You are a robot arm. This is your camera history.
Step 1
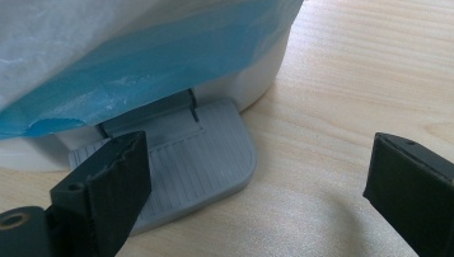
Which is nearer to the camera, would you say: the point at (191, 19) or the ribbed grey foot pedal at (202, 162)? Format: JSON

{"answer": "point at (191, 19)"}

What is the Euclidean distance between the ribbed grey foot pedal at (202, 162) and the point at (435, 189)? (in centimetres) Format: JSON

{"answer_cm": 7.7}

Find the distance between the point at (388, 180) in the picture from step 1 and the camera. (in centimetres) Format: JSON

{"answer_cm": 7.9}

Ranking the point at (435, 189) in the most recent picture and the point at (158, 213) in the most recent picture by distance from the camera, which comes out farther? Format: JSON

{"answer": "point at (158, 213) in the most recent picture"}

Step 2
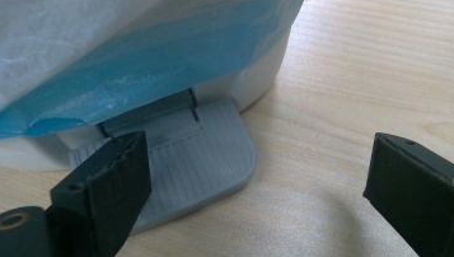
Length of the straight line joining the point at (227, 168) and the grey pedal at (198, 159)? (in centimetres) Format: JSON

{"answer_cm": 1.6}

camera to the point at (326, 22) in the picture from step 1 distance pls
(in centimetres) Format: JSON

{"answer_cm": 18.1}

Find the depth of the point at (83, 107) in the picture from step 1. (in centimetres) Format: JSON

{"answer_cm": 8.8}

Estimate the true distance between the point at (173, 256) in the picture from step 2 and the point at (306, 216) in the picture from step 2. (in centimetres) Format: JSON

{"answer_cm": 5.4}

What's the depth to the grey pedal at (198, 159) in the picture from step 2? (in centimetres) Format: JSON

{"answer_cm": 11.3}

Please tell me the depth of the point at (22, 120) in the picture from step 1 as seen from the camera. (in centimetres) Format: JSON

{"answer_cm": 8.1}

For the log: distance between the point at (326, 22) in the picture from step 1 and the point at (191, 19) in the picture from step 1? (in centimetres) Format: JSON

{"answer_cm": 13.0}

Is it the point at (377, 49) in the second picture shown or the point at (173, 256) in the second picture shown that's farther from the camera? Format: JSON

{"answer": "point at (377, 49) in the second picture shown"}

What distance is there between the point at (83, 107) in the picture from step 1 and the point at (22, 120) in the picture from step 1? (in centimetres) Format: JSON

{"answer_cm": 1.6}

